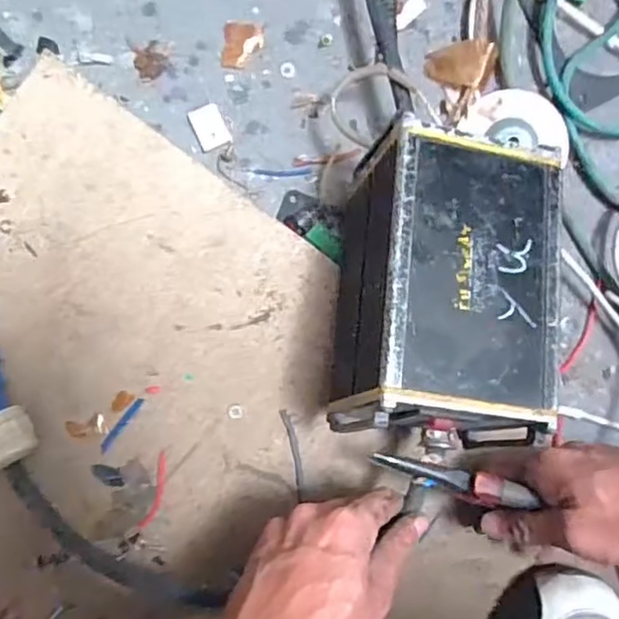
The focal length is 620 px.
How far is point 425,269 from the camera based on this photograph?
1.072 feet

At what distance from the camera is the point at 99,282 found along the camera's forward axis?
0.418m

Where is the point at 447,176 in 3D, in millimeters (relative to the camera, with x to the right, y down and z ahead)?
(74, -71, 343)

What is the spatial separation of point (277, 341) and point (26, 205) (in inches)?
7.39

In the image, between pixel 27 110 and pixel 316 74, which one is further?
pixel 316 74

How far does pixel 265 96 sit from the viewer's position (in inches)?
17.61

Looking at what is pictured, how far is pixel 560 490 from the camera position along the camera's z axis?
34.1cm

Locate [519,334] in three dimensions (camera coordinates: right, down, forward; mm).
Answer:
(112, 14, 334)

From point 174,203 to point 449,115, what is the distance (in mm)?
204

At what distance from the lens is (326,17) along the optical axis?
45.0cm

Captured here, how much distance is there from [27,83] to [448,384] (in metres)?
0.325

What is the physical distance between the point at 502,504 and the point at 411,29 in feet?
1.083

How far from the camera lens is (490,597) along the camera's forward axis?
0.433 metres

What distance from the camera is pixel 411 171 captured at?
1.108 ft

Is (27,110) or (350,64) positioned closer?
(27,110)

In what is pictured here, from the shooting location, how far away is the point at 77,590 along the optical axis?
41.3cm

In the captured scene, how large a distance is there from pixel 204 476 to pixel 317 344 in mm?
120

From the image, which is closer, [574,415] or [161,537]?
[161,537]

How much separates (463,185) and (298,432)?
0.637 ft

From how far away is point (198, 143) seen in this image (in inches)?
17.35

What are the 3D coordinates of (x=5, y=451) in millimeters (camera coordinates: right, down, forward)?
(-184, 87, 366)
